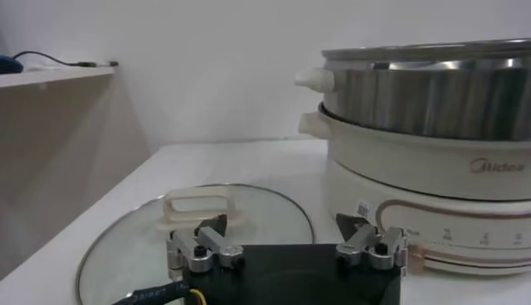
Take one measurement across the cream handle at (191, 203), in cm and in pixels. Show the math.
Physical size ≈ 8.8 cm
Edges: (164, 205), (234, 201)
Size in pixels = √((234 − 164)² + (205 − 201)²) = 70 px
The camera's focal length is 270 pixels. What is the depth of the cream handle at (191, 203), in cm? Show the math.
Distance = focal length × physical size ÷ size in pixels = 270 × 8.8 ÷ 70 = 33.9 cm
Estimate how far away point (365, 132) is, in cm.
26.8
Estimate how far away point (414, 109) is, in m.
0.23
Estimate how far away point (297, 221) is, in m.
0.38
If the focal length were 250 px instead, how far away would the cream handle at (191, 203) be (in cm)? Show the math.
Distance = focal length × physical size ÷ size in pixels = 250 × 8.8 ÷ 70 = 31.4 cm
